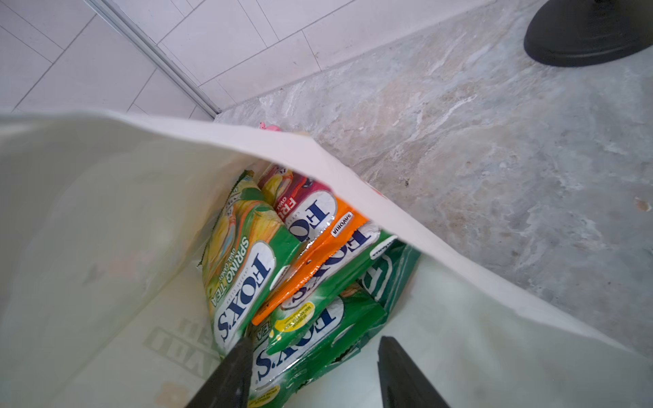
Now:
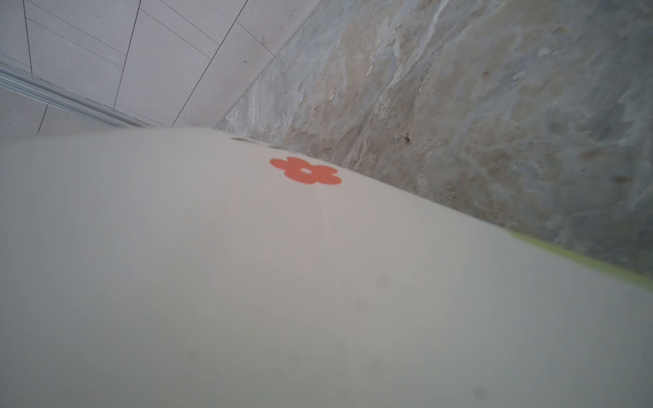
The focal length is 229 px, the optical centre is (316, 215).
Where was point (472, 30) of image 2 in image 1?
[469, 131]
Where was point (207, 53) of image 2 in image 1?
[266, 42]
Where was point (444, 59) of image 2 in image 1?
[447, 141]
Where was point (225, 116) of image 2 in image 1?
[259, 98]
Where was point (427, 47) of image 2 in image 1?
[439, 127]
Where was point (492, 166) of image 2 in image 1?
[454, 221]
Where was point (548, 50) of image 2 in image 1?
[505, 166]
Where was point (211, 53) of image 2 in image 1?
[269, 44]
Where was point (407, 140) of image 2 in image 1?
[406, 183]
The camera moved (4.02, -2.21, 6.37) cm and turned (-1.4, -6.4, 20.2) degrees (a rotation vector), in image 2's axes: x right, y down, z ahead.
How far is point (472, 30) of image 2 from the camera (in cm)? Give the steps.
Same point in image 1: (469, 131)
Lens distortion: small, but non-square pixels can throw off triangulation
Estimated depth ≈ 18.2 cm
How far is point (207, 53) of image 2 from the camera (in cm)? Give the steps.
Same point in image 1: (266, 42)
Lens distortion: small, but non-square pixels can throw off triangulation
Estimated depth ≈ 44.5 cm
